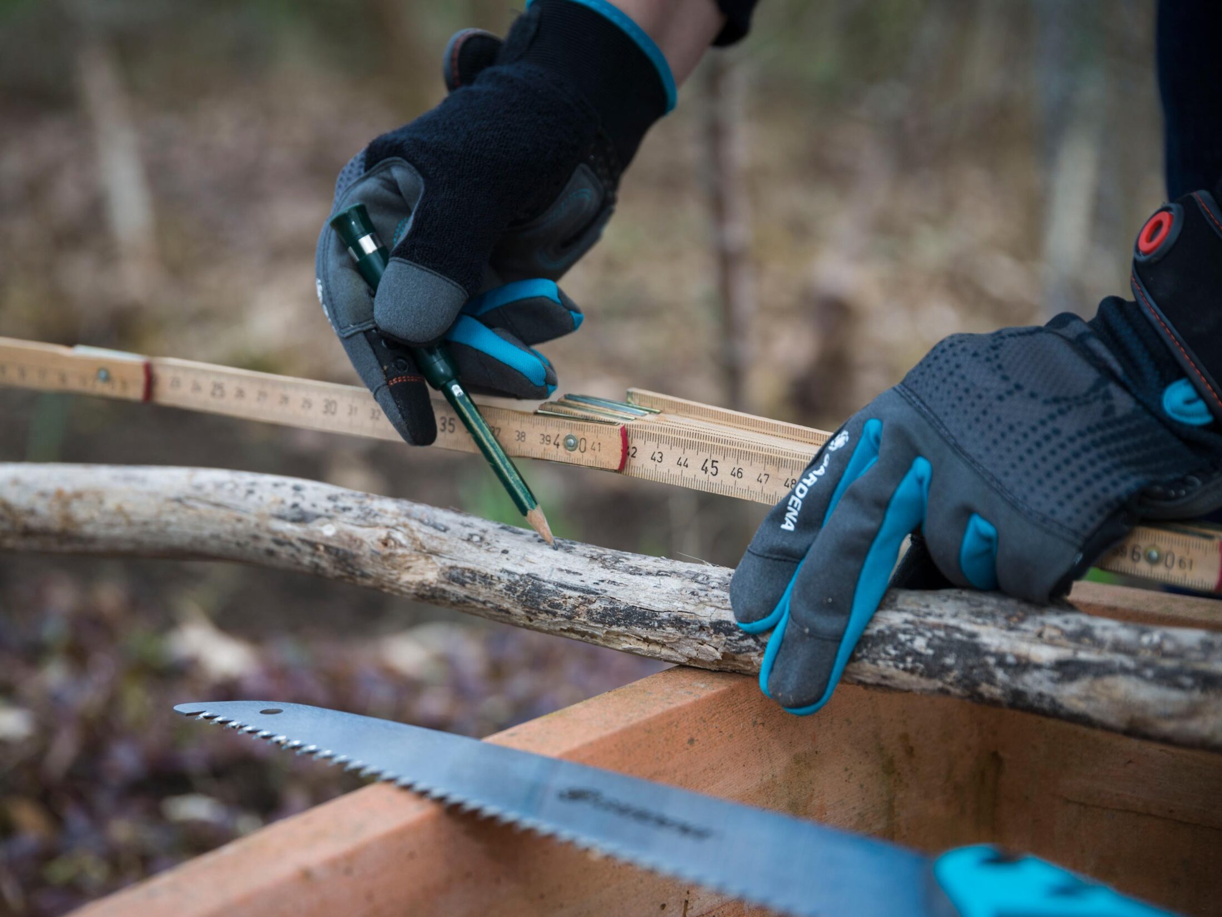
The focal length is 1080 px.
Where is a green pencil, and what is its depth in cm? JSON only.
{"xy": [439, 368], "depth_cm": 39.8}
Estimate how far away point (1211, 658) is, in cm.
29.0
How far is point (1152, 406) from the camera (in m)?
0.314
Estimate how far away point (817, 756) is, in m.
0.360
